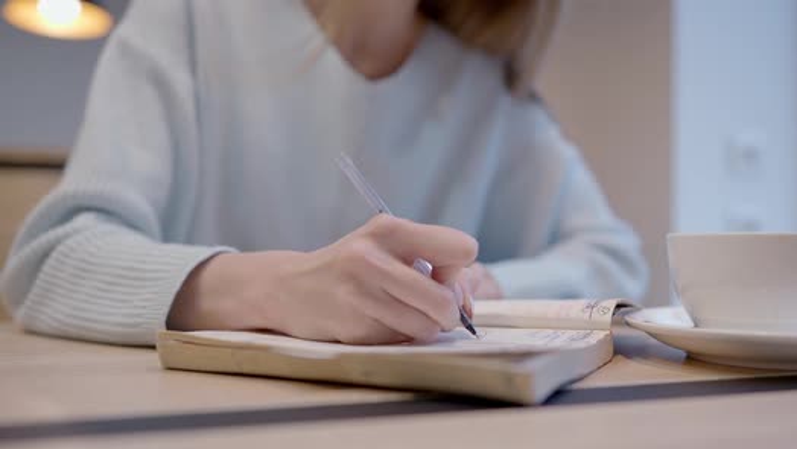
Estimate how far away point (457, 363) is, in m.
0.37
